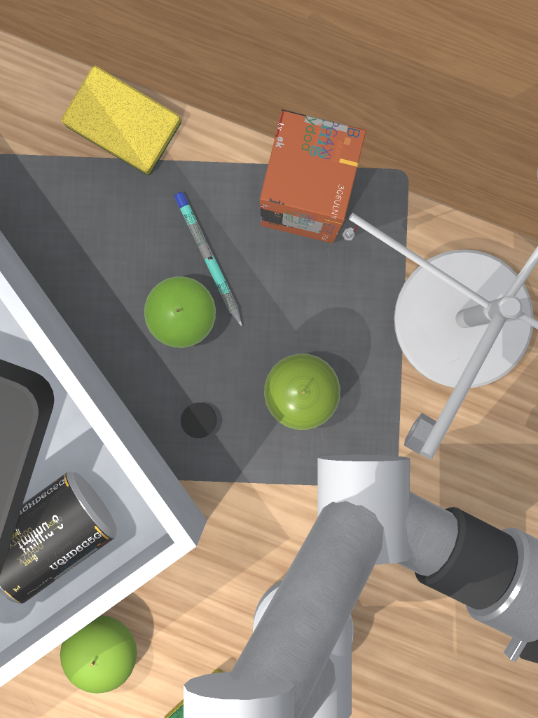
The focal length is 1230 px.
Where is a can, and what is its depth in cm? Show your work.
Location: (54, 536)
Edge pixels: (22, 506), (68, 570)
Apparent size = sqrt((68 - 22)**2 + (570 - 506)**2) = 79 px
Physical size ~ 7.0 cm
Depth = focal length * physical size / apparent size = 1230 * 7.0 / 79 = 109.0 cm
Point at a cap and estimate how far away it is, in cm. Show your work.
Location: (198, 420)
Edge pixels: (181, 420), (216, 420)
Apparent size = 216 - 181 = 35 px
Physical size ~ 3.3 cm
Depth = focal length * physical size / apparent size = 1230 * 3.3 / 35 = 116.0 cm
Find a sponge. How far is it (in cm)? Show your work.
Location: (121, 120)
Edge pixels: (76, 93), (166, 147)
Apparent size = sqrt((166 - 76)**2 + (147 - 93)**2) = 105 px
Physical size ~ 9.6 cm
Depth = focal length * physical size / apparent size = 1230 * 9.6 / 105 = 112.5 cm
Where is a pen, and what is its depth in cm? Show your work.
Location: (207, 255)
Edge pixels: (178, 193), (241, 324)
Apparent size = sqrt((241 - 178)**2 + (324 - 193)**2) = 145 px
Physical size ~ 13.7 cm
Depth = focal length * physical size / apparent size = 1230 * 13.7 / 145 = 116.2 cm
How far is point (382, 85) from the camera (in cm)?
196.0
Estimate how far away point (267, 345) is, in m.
1.157
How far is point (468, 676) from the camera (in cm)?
115.5
